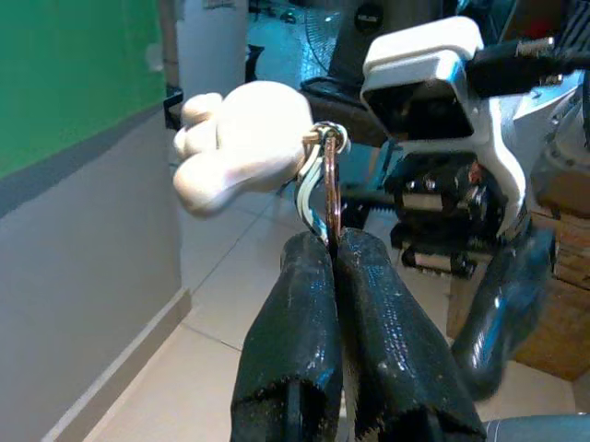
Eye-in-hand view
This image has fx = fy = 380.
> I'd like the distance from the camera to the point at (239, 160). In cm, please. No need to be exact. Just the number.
10
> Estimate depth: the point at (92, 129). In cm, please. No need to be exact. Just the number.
55
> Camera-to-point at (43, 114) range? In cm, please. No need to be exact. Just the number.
47
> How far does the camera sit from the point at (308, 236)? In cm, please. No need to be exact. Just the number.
9
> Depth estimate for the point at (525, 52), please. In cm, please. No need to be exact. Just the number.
13
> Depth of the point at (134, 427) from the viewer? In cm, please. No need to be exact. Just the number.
81
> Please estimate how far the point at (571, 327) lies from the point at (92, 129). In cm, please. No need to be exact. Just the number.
115
